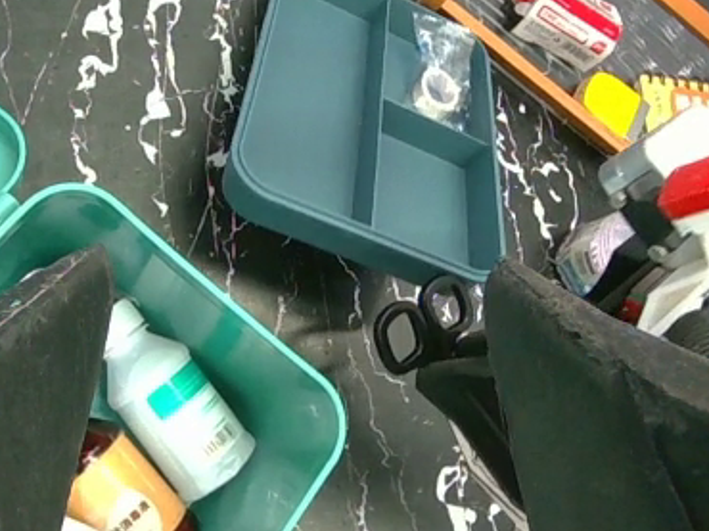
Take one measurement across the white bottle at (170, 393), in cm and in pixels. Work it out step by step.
Real size ≈ 4.1 cm
Edges: (128, 425), (200, 371)
Apparent size = √((200 − 128)² + (425 − 371)²) = 90 px
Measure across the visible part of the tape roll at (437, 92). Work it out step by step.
Real size ≈ 3.2 cm
Edges: (416, 83), (459, 105)
Apparent size = √((459 − 416)² + (105 − 83)²) = 48 px
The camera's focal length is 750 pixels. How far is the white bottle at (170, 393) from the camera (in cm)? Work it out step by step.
Distance = focal length × real size ÷ apparent size = 750 × 4.1 ÷ 90 = 34.2 cm
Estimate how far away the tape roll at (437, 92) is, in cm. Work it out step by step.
Distance = focal length × real size ÷ apparent size = 750 × 3.2 ÷ 48 = 50.0 cm
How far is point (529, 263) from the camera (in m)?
0.511
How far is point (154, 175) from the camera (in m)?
0.432
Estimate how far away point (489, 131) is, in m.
0.484
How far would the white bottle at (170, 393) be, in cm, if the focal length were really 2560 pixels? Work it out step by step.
Distance = focal length × real size ÷ apparent size = 2560 × 4.1 ÷ 90 = 116.6 cm
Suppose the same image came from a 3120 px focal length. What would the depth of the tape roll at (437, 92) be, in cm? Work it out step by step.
Distance = focal length × real size ÷ apparent size = 3120 × 3.2 ÷ 48 = 208.0 cm
